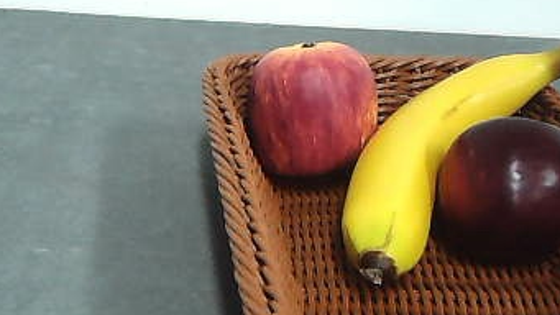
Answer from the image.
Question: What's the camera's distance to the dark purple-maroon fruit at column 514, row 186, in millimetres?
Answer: Somewhere near 319 millimetres.

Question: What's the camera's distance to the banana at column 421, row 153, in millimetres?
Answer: Somewhere near 354 millimetres.

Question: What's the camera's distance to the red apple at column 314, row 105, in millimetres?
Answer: Somewhere near 364 millimetres.

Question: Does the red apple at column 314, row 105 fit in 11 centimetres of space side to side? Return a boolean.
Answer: True

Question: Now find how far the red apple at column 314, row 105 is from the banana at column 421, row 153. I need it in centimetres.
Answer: I'd say 5.6 centimetres.

